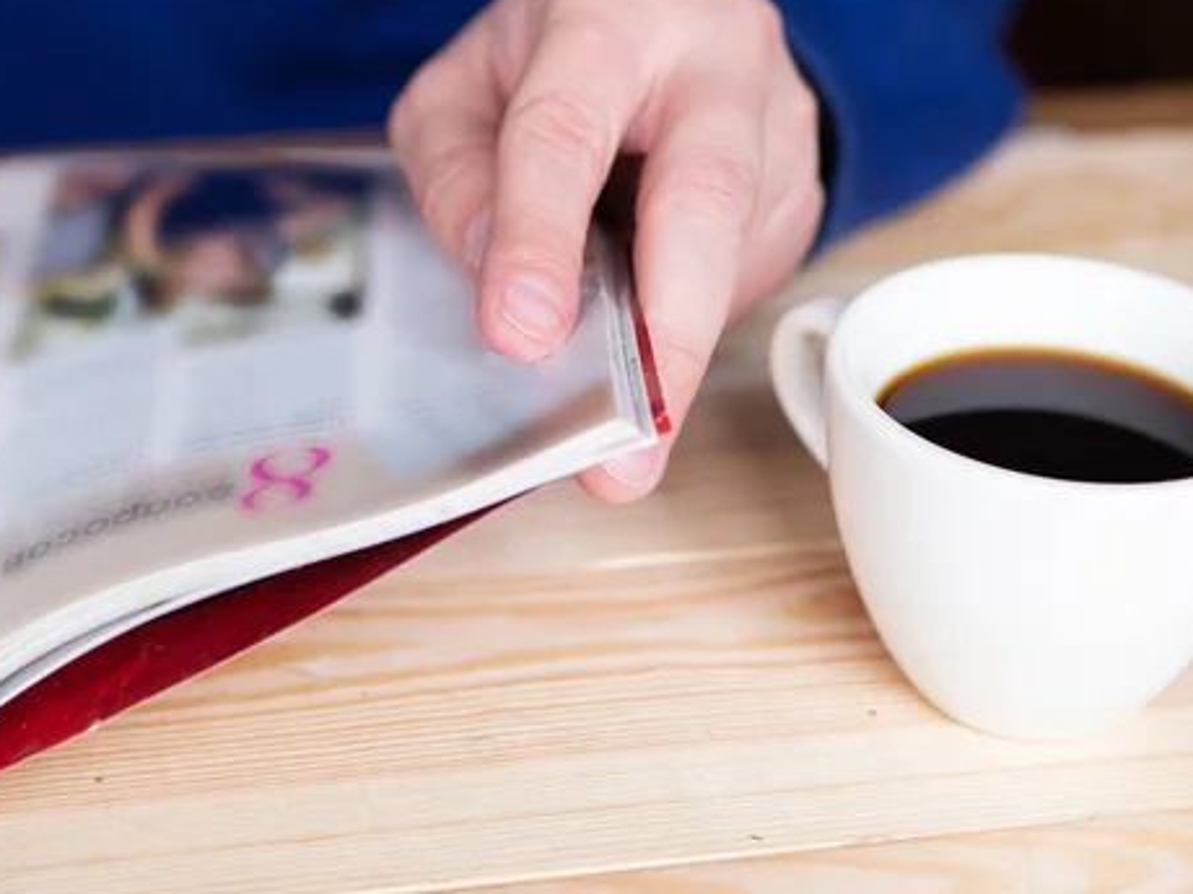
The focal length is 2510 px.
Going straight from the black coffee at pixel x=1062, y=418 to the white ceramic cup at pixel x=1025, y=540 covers 52 mm.
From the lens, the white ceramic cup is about 411 mm away.
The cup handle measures 10 mm across.
